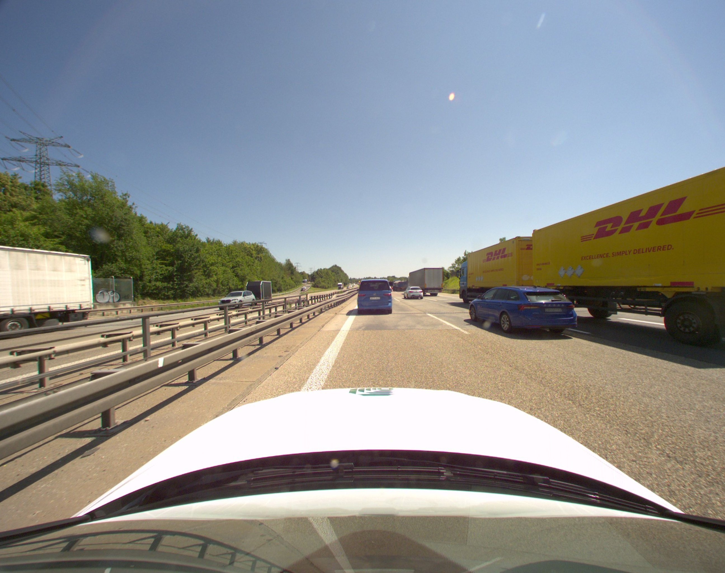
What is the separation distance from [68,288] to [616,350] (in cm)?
2226

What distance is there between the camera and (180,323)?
691 centimetres

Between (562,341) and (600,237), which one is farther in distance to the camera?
(600,237)

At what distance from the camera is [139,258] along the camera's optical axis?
29.3 m

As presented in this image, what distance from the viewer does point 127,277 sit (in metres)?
27.7

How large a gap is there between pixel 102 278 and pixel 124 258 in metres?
16.5

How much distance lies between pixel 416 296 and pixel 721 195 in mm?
24016

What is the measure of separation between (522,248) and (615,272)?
233 inches

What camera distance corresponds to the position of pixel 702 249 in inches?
247

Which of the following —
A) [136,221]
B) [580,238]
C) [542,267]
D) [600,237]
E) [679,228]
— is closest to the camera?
[679,228]

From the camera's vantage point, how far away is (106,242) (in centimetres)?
2871

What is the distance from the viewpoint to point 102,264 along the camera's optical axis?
1567 cm

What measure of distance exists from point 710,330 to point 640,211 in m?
3.46

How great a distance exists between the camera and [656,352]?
5.79 meters

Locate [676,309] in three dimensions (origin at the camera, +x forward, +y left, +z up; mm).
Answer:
(6887, -7834, -604)

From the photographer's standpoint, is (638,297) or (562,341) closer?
(562,341)

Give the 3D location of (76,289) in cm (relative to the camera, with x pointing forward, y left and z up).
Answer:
(1421, 1524, -24)

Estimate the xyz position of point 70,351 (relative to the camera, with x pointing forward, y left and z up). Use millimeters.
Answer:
(4709, 5162, -1141)

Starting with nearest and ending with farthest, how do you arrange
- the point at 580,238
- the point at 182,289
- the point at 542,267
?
the point at 580,238 < the point at 542,267 < the point at 182,289

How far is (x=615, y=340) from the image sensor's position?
23.5 feet

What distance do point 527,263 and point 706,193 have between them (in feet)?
26.8

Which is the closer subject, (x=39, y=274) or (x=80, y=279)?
(x=39, y=274)

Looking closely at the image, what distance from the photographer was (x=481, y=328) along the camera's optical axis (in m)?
9.18
